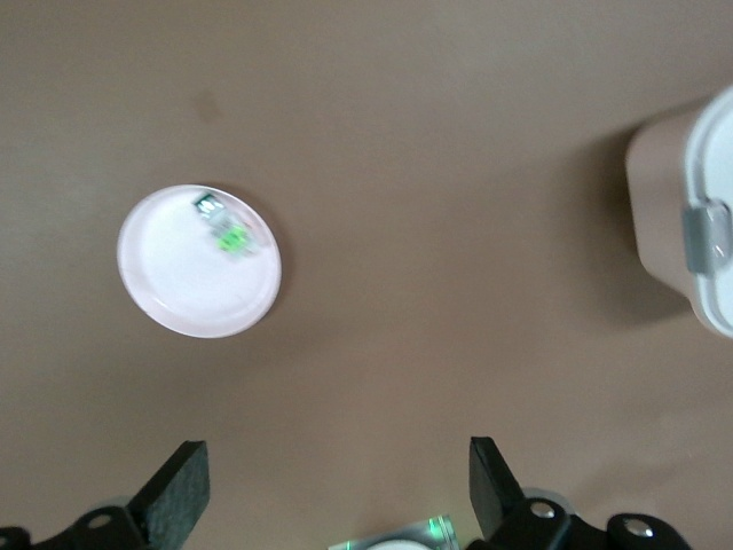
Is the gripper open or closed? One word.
Open
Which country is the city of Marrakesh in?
Marrakesh is in Morocco.
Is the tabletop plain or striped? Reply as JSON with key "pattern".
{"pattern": "plain"}
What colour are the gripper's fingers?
Black
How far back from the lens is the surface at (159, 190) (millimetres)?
509
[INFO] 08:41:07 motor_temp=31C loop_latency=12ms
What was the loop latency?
12 ms
